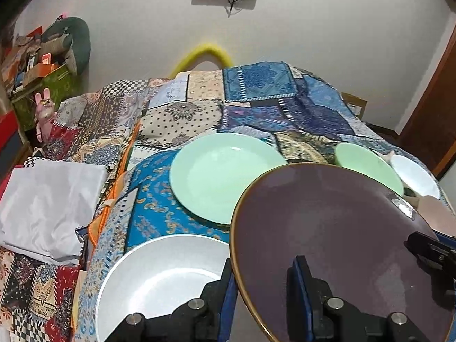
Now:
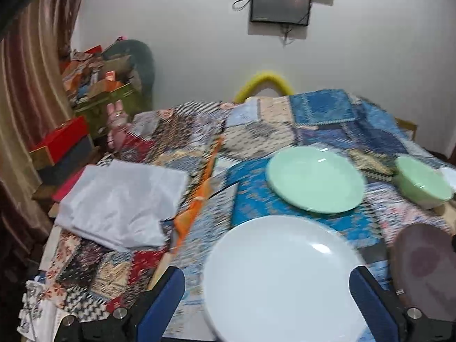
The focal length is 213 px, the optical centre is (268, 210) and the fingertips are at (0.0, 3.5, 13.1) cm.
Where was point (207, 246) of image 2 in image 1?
[106, 272]
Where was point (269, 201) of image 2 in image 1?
[171, 210]
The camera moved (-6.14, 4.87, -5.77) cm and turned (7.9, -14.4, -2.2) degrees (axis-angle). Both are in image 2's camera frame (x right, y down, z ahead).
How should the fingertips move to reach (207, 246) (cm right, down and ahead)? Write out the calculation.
Match in image 1: (106, 272)
Lens distortion: too large to triangulate
Depth by eye ≈ 28.4 cm
Right of the camera ≈ -8.4 cm
Down from the camera ≈ 5.0 cm
Offset = (right, down, depth) − fingertips = (-8.4, 5.0, 28.4) − (0.0, 3.5, 13.1) = (-8.4, 1.5, 15.3) cm
Between the fingers? no
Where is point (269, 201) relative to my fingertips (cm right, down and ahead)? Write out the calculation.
Match in image 1: (171, 210)
Lens distortion: too large to triangulate
Depth by eye ≈ 32.7 cm
Right of the camera = (x − centre x) × depth ÷ focal length = (269 − 268) × 32.7 ÷ 213 = 0.2 cm
Down from the camera = (y − centre y) × depth ÷ focal length = (201 − 210) × 32.7 ÷ 213 = -1.4 cm
Offset = (right, down, depth) − fingertips = (0.2, -1.4, 32.7) − (0.0, 3.5, 13.1) = (0.2, -4.9, 19.6) cm
Between the fingers? no
